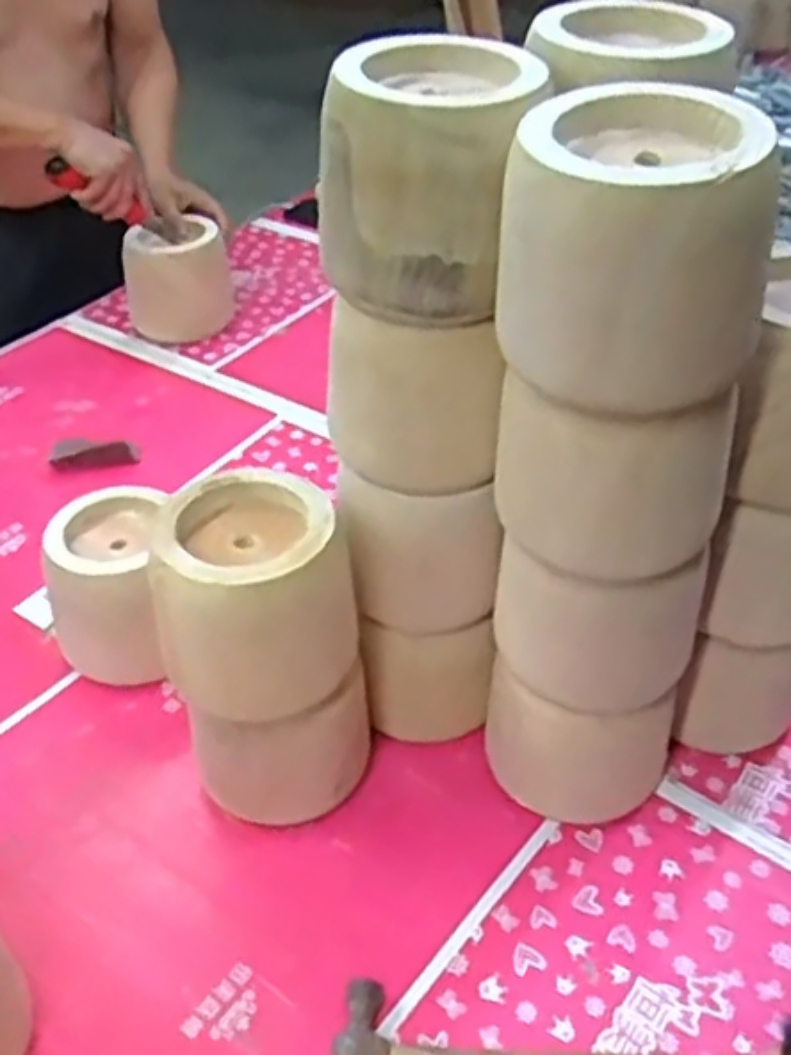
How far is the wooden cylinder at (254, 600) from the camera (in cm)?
72.6
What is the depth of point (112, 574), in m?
0.864
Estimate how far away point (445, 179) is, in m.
0.558
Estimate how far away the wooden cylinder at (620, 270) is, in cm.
53.9
